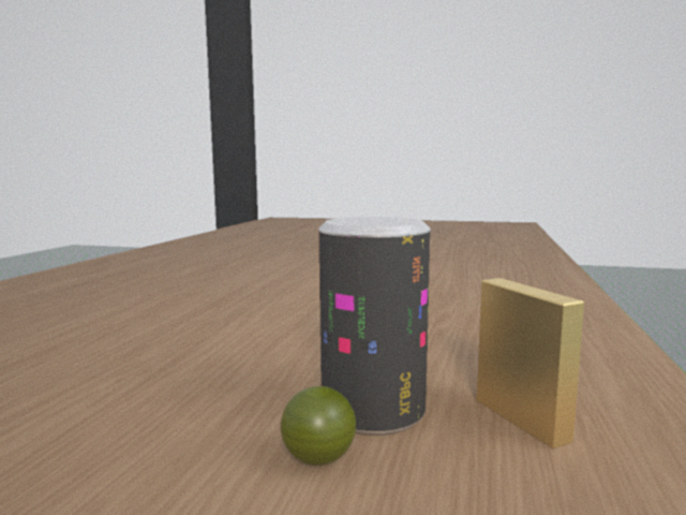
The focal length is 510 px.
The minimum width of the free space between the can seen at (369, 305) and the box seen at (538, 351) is 4 centimeters.
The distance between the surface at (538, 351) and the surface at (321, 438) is 13 centimeters.
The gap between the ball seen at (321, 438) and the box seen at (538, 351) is 10 centimeters.
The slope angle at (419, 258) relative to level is 90°.
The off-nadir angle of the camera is 80°.
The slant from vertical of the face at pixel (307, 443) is 1°.
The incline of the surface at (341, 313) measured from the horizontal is 90°.
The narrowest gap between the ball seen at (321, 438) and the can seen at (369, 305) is 1 centimeter.
